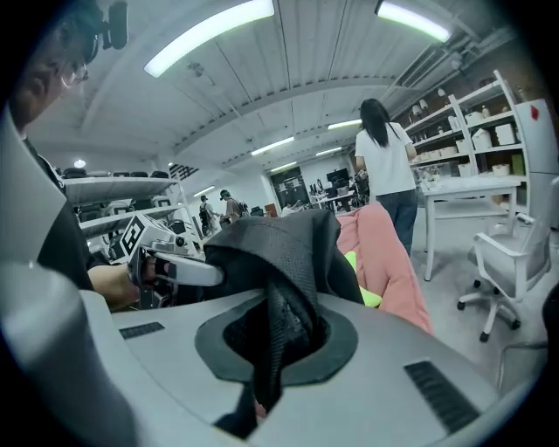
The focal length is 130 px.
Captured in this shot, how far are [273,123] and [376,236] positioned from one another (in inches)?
140.63

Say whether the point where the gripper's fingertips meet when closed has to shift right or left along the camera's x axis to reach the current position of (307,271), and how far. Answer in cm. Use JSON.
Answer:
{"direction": "right", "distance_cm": 2.4}

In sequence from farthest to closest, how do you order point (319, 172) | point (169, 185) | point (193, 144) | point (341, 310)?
point (319, 172)
point (193, 144)
point (169, 185)
point (341, 310)

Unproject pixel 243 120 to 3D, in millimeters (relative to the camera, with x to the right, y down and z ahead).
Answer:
(-836, -2210, 2426)

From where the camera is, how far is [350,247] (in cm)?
54.9

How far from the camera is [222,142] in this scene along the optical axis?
2.94 m

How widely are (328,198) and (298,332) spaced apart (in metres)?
2.78

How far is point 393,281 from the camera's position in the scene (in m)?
0.35

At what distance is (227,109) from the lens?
6.365ft

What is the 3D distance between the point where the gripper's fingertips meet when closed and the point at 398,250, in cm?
51.0

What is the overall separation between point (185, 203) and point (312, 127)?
3.99m

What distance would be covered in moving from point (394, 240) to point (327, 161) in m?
5.42

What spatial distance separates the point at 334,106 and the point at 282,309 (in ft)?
13.56

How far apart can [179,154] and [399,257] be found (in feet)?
12.16

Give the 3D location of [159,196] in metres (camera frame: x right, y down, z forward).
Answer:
(-1.866, -0.375, 1.575)

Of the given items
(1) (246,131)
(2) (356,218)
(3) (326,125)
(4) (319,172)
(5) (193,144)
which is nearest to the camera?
(2) (356,218)

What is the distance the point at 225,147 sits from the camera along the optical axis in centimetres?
321.7

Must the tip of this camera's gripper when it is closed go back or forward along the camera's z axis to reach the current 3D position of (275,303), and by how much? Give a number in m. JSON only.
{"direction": "back", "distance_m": 0.030}

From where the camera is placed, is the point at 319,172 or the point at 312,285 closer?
the point at 312,285

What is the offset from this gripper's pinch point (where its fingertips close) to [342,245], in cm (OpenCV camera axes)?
(28.4, 5.7, 45.2)

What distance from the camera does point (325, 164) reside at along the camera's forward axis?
5.00 metres

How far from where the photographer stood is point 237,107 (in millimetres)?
1993

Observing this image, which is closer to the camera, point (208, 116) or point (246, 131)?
point (208, 116)

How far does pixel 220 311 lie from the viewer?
6.2cm

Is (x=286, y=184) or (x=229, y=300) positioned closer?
(x=229, y=300)

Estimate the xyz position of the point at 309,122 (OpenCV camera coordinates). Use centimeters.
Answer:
(81.7, -285.4, 324.4)

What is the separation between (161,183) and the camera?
1.59 meters
